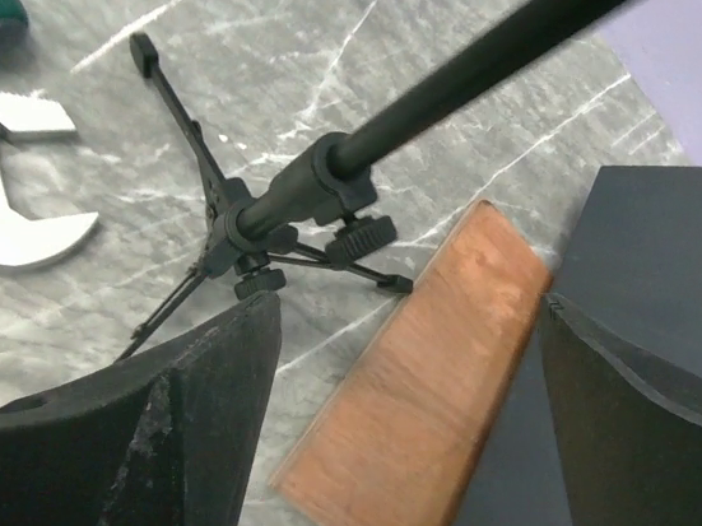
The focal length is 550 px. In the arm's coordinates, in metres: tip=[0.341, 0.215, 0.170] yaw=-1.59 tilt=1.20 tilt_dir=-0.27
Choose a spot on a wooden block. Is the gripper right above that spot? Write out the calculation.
Wooden block: at (379, 466)
Where the gripper would land: (242, 338)
Offset right in the picture ≈ 0.076 m
Offset up in the picture ≈ -0.066 m
Picture right, in the arm's axes = (cos(yaw), sin(yaw)) = (cos(-1.59), sin(-1.59)) = (-0.019, -1.000)
Picture up, in the arm's axes = (-sin(yaw), cos(yaw)) = (1.000, -0.019)
Move = offset right × picture right + offset up × picture up = 0.076 × (-0.019, -1.000) + (-0.066) × (1.000, -0.019) = (-0.067, -0.075) m
Target = tip + move = (0.341, 0.215) + (-0.067, -0.075) = (0.274, 0.140) m
Distance to move = √((-0.067)² + (-0.075)²) = 0.101 m
Lined up (within 0.02 m)? 0.101 ≥ 0.02, so no
